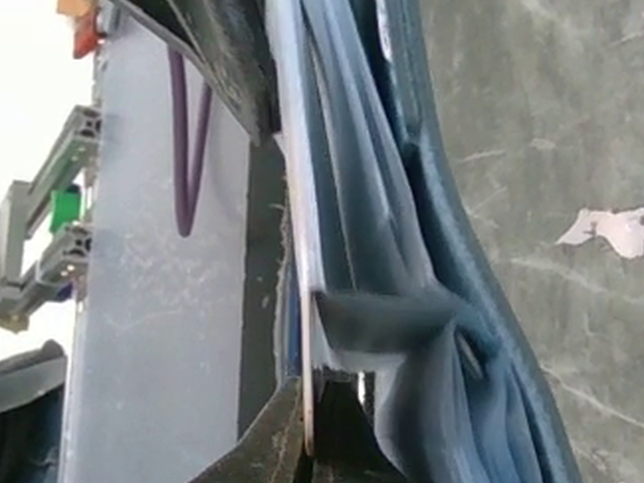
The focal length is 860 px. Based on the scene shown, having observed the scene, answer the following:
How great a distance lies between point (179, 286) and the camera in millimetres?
554

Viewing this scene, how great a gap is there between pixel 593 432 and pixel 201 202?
0.354 metres

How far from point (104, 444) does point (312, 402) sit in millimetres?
579

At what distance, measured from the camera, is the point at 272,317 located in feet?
1.352

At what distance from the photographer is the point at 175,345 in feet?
1.775

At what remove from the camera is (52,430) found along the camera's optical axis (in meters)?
1.121

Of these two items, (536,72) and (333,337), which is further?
(536,72)

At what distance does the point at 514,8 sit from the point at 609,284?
106 mm

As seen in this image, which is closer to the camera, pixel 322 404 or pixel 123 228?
pixel 322 404

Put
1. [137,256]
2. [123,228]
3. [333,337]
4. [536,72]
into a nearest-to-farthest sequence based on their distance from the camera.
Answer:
[333,337] < [536,72] < [137,256] < [123,228]

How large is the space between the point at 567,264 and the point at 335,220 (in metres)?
0.141

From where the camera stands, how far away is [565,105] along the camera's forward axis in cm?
25.8

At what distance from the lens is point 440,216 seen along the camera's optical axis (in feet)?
0.411

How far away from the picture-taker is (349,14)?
125 mm

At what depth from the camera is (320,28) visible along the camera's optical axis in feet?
0.412

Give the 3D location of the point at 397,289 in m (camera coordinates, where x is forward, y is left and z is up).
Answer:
(0.123, -0.011, -0.007)

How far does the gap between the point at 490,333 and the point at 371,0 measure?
2.05 inches

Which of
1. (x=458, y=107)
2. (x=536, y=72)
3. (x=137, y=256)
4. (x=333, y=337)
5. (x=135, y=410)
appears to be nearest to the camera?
(x=333, y=337)

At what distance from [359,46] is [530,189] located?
0.153 meters

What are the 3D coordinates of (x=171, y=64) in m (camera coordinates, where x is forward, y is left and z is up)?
(0.611, 0.104, 0.123)

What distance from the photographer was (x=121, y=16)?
831 millimetres

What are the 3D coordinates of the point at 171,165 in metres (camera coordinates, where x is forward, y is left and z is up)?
(0.606, 0.104, 0.052)

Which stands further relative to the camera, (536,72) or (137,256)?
(137,256)
